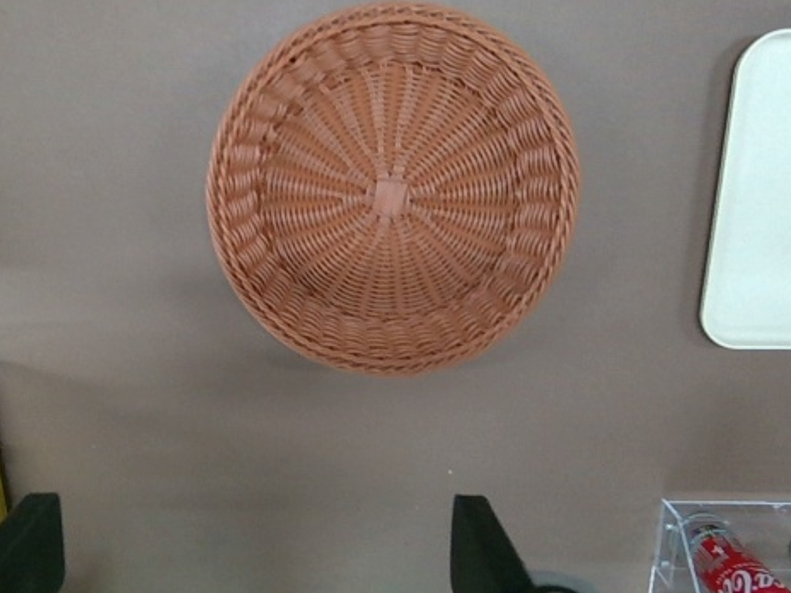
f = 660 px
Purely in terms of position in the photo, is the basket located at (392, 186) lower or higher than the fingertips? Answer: Higher.
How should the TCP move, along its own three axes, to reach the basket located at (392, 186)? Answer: 3.3 in to the right, 3.0 in up, 16.3 in forward.
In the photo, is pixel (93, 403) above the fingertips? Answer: Yep.
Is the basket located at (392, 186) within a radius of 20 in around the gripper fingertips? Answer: Yep.
